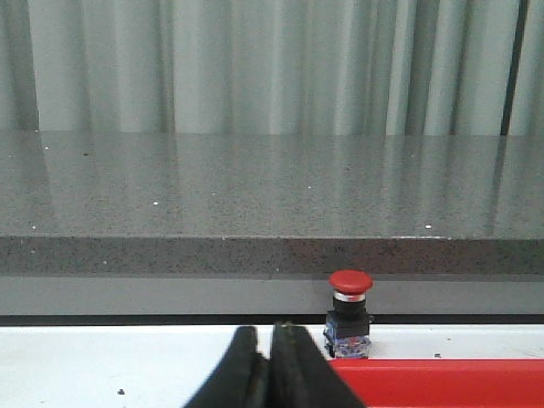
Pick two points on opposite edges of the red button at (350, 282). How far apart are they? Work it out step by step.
Physical span ≈ 3.6 cm
Edges: (330, 282), (372, 282)
Apparent span = 372 - 330 = 42 px
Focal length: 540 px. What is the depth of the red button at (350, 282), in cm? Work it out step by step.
Distance from the camera = focal length · physical span / apparent span = 540 · 3.6 / 42 = 46.3 cm
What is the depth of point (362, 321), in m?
0.477
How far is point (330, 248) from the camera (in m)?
0.520
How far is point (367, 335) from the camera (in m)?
0.483
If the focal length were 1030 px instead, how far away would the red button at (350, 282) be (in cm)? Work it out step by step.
Distance from the camera = focal length · physical span / apparent span = 1030 · 3.6 / 42 = 88.3 cm
